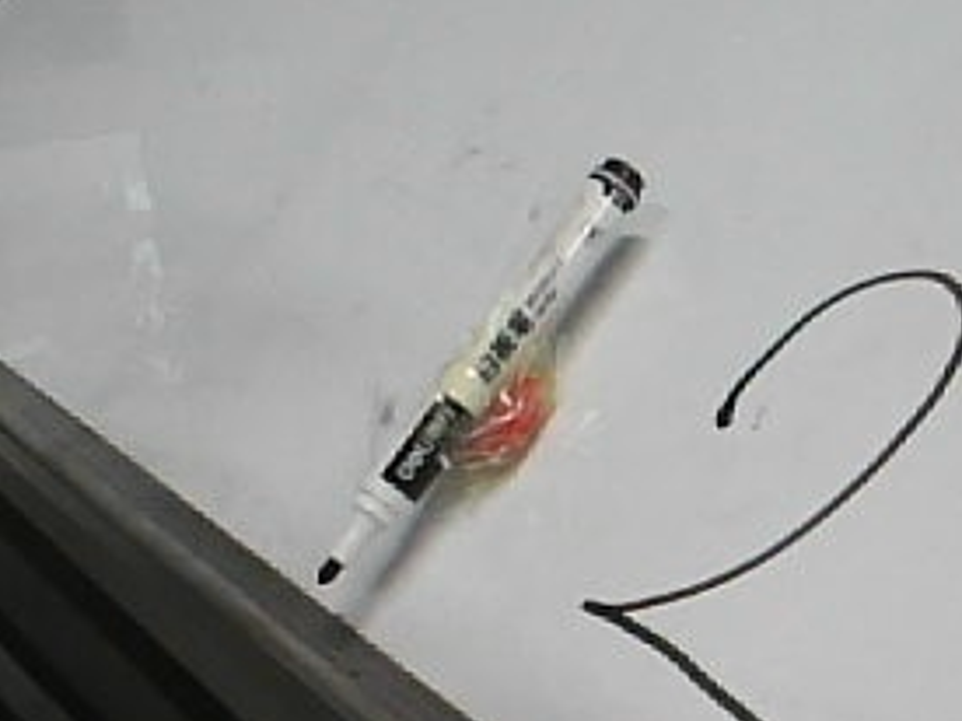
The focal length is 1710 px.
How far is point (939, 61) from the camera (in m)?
0.44
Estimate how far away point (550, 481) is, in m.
0.44
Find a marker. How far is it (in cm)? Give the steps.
Position in the image: (526, 306)
Edges: (325, 582), (629, 167)
Apparent size = sqrt((629 - 325)**2 + (582 - 167)**2) = 514 px
True size ~ 13.6 cm
Depth = focal length * true size / apparent size = 1710 * 13.6 / 514 = 45.2 cm
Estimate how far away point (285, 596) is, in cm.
48.5
